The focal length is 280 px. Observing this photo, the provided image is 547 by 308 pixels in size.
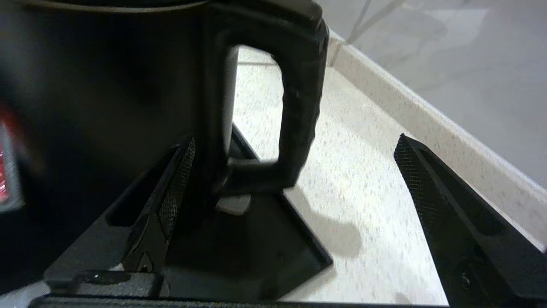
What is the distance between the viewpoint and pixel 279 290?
21.1cm

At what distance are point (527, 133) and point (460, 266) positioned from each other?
34.2 cm

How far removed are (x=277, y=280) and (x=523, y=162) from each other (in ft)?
1.07

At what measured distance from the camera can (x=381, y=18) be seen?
41.2cm

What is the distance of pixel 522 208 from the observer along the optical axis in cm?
31.9

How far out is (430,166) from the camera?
0.10m

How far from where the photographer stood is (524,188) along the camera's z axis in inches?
12.45

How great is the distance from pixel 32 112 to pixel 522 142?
451 mm

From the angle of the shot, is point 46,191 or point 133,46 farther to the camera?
point 46,191

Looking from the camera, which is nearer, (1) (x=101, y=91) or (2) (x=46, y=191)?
(1) (x=101, y=91)

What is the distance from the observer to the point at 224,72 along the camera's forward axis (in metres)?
0.14

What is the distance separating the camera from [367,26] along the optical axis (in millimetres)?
433

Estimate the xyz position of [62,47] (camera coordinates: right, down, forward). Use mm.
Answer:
(-88, -44, 113)

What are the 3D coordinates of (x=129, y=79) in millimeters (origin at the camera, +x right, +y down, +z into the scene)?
(-67, -35, 126)

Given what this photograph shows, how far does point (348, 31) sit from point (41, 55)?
444 mm

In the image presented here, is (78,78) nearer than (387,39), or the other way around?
(78,78)

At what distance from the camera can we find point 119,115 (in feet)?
0.45

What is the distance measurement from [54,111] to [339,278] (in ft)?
0.73

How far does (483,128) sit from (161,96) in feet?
1.27

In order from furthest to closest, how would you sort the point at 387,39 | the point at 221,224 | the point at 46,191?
1. the point at 387,39
2. the point at 221,224
3. the point at 46,191

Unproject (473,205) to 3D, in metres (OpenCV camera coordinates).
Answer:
(0.061, 0.016, 0.084)

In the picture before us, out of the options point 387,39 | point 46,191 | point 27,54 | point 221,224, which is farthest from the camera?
point 387,39

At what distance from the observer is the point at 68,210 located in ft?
0.58
